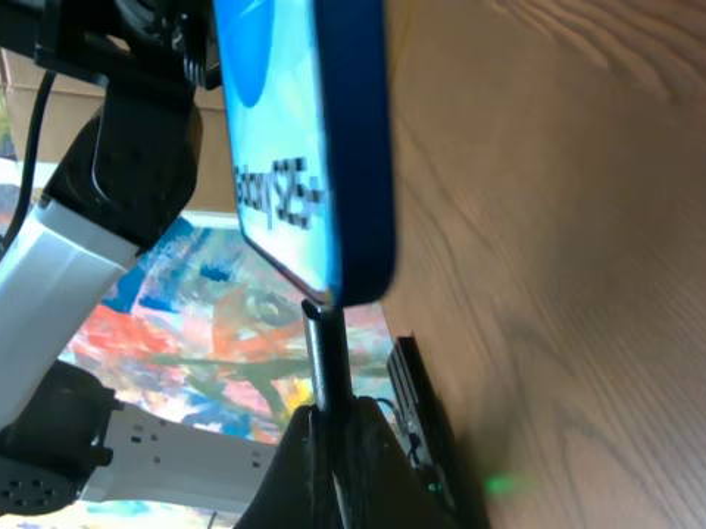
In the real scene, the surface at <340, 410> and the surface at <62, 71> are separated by 0.206 metres, point to point.
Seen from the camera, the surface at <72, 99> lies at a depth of 0.649 metres.
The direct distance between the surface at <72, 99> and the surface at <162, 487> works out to 0.563 metres.
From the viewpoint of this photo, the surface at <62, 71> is 0.202 metres away.
